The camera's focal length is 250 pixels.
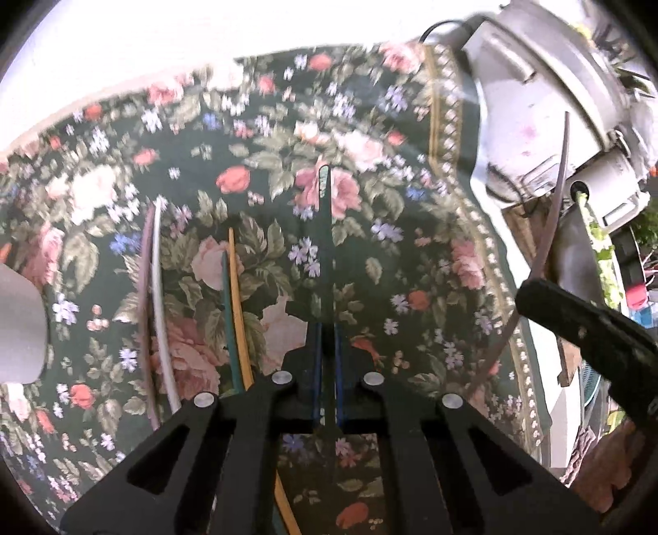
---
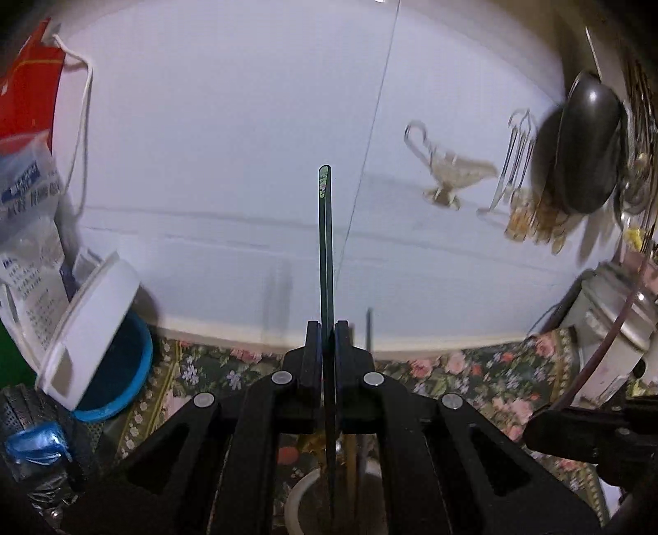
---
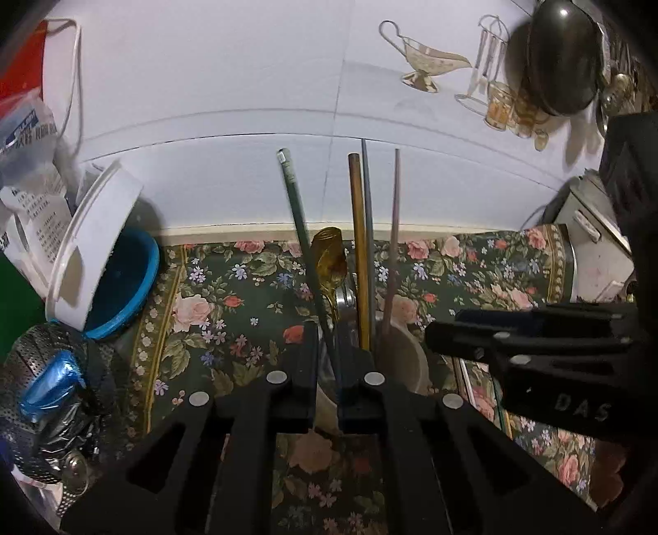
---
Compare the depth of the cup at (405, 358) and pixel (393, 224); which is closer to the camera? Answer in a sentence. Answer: Depth-wise, of the cup at (405, 358) and pixel (393, 224), the nearer is the cup at (405, 358).
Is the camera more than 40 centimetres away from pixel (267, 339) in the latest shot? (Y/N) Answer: N
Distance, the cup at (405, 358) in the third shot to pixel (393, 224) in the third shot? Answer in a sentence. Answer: Measured point to point, the cup at (405, 358) in the third shot and pixel (393, 224) in the third shot are 23.9 centimetres apart.
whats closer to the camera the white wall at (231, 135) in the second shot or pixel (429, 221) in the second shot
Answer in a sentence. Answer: Of the white wall at (231, 135) in the second shot and pixel (429, 221) in the second shot, the camera is closer to the white wall at (231, 135) in the second shot.
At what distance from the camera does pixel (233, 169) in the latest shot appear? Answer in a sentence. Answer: The z-distance from the camera to pixel (233, 169) in the latest shot is 28.0 centimetres.
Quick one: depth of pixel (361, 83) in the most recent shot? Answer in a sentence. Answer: By my estimate, pixel (361, 83) in the most recent shot is 23.1 centimetres from the camera.
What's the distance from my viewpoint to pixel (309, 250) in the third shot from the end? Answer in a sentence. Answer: From where the picture was taken, pixel (309, 250) in the third shot from the end is about 17.6 centimetres away.
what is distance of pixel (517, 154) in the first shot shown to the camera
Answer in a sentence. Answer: The distance from the camera to pixel (517, 154) in the first shot shown is 22.0 centimetres.
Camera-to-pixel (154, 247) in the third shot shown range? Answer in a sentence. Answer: The photo places pixel (154, 247) in the third shot shown at a depth of 26.3 centimetres.
